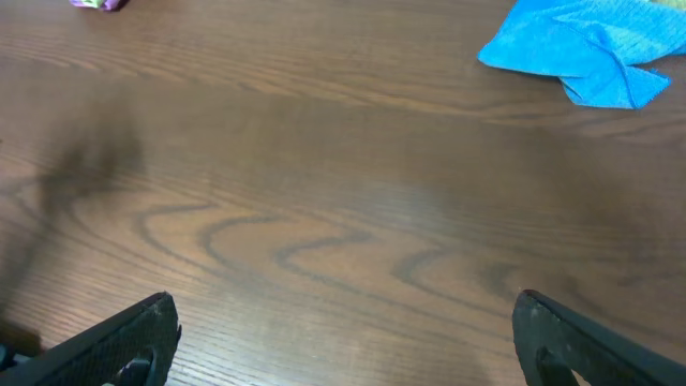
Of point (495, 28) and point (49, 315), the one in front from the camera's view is point (49, 315).
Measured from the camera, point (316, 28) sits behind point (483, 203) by 14.1 cm.
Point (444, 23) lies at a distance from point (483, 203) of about 29.5 cm.
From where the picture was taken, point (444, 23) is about 52.3 cm away.
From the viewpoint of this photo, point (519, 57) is 44.9 cm away.
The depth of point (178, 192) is 44.6 cm.
